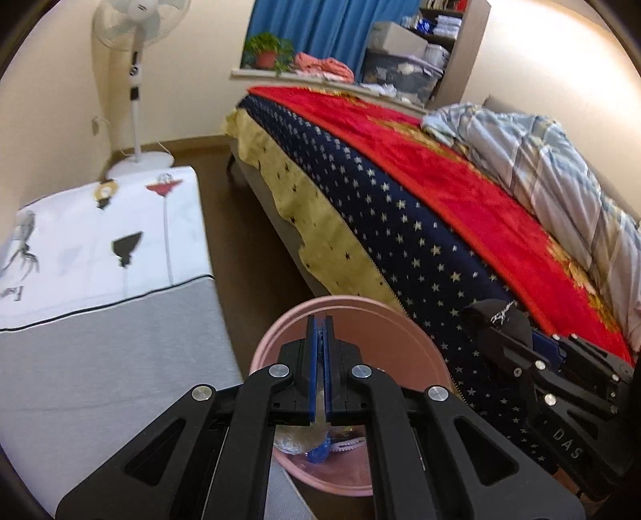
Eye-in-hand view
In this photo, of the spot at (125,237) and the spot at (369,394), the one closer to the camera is the spot at (369,394).
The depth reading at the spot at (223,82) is 107.1 centimetres.
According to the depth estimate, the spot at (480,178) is 49.2 centimetres from the camera.
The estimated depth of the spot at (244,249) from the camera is 86.4 centimetres.
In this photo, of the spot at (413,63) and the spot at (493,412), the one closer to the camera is the spot at (493,412).
